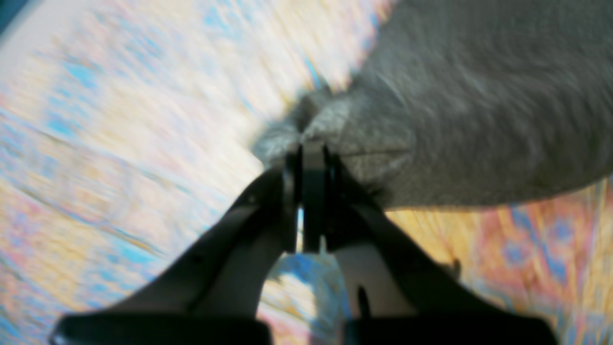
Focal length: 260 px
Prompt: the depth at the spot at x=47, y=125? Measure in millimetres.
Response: Close to 333 millimetres.

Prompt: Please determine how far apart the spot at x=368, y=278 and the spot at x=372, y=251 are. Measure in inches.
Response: roughly 0.4 inches

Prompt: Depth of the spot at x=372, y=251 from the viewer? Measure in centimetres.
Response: Roughly 6.9 centimetres from the viewpoint.

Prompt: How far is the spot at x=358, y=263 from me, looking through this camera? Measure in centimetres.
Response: It's roughly 8.0 centimetres from the lens.

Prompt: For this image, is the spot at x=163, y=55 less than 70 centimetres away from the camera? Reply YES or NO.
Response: YES.

